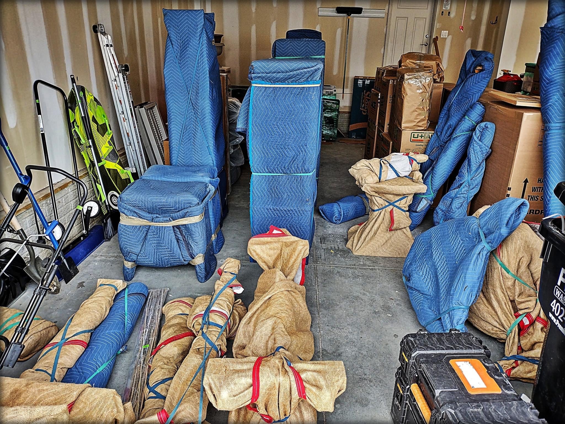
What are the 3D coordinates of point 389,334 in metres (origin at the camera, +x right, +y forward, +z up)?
(0.66, 2.46, -0.76)

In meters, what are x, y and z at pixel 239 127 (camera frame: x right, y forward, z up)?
(-0.32, 2.99, 0.64)

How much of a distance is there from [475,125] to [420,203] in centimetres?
81

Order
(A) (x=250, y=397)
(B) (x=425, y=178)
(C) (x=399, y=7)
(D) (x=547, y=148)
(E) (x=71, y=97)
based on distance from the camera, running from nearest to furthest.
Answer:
(A) (x=250, y=397), (D) (x=547, y=148), (E) (x=71, y=97), (B) (x=425, y=178), (C) (x=399, y=7)

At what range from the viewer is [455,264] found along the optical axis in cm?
240

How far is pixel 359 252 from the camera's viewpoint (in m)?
3.41

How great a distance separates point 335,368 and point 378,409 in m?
0.50

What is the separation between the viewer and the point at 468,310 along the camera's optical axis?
232cm

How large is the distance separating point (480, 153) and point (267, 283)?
7.11 ft

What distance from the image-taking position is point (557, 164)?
267cm

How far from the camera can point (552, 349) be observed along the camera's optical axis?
1311 millimetres

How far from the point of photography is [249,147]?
2969 millimetres

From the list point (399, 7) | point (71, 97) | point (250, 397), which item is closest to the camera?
point (250, 397)

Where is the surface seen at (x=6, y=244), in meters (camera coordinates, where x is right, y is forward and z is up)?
(-1.78, 2.57, -0.21)

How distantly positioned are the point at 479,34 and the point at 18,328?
8305mm

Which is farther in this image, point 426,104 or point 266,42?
point 266,42

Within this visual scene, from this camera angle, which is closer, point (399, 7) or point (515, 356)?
point (515, 356)

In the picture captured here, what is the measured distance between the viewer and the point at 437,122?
3.96 metres

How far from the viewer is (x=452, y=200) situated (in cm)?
347

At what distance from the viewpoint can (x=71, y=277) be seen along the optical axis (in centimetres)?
264

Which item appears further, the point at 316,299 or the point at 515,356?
the point at 316,299

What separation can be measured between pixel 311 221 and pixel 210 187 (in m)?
0.83

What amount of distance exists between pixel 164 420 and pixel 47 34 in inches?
110
